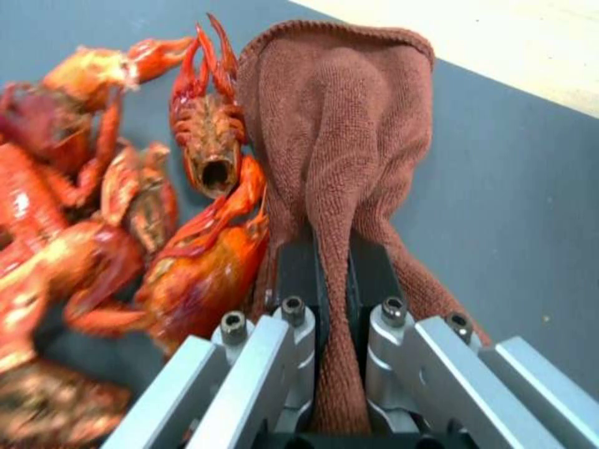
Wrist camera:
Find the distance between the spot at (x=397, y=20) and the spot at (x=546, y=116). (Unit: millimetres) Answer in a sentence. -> The segment joining the spot at (x=397, y=20) and the spot at (x=546, y=116) has a length of 131 mm.
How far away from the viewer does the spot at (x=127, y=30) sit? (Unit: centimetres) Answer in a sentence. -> The camera sees the spot at (x=127, y=30) at a depth of 21.9 cm.
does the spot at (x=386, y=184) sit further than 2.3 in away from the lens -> yes
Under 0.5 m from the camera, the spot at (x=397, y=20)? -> yes
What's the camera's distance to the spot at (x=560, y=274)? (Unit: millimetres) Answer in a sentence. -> In this image, the depth of the spot at (x=560, y=274) is roughly 150 mm.
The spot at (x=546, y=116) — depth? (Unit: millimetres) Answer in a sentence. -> The spot at (x=546, y=116) lies at roughly 219 mm from the camera.
